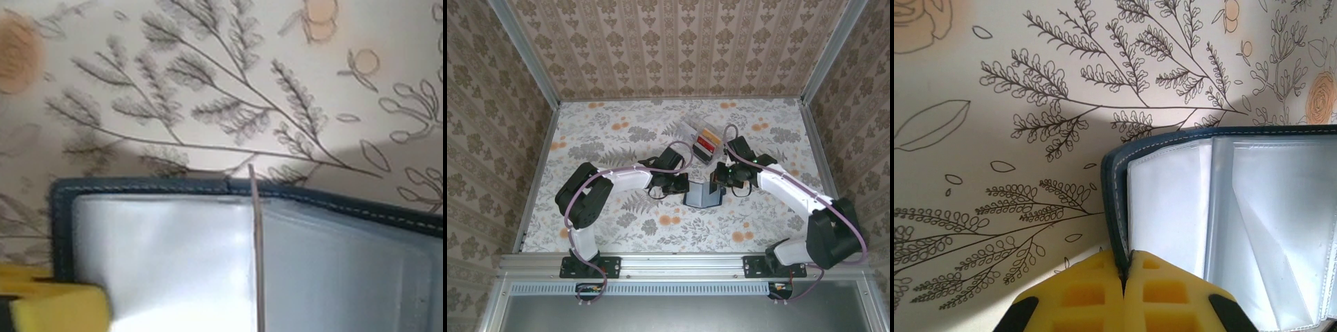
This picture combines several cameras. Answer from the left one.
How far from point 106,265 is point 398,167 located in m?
0.098

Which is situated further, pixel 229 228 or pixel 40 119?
pixel 40 119

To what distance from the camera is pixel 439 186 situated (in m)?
0.164

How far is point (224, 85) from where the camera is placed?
0.632ft

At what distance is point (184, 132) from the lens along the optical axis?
7.91 inches

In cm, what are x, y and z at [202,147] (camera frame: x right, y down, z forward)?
(-0.6, -0.6, 19.8)

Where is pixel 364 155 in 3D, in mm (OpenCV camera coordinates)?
(41, -3, 173)

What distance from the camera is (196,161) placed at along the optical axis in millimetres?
200

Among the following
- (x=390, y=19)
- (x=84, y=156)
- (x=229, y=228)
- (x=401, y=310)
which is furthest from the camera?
(x=84, y=156)

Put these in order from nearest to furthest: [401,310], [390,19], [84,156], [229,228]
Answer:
[401,310] < [390,19] < [229,228] < [84,156]

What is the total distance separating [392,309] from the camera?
14.7 centimetres

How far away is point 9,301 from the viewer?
0.536 feet

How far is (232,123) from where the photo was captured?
0.192 metres

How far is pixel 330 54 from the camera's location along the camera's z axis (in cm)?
17.6

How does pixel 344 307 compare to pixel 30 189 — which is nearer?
pixel 344 307

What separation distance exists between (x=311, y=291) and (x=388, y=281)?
28 millimetres

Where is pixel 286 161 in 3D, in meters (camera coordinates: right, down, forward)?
(0.019, -0.001, 0.185)

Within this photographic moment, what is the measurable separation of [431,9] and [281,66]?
0.146 feet

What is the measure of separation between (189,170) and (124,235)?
0.030 m

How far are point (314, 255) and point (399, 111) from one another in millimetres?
46

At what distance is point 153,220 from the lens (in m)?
0.197

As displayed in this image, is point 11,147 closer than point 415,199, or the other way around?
point 415,199
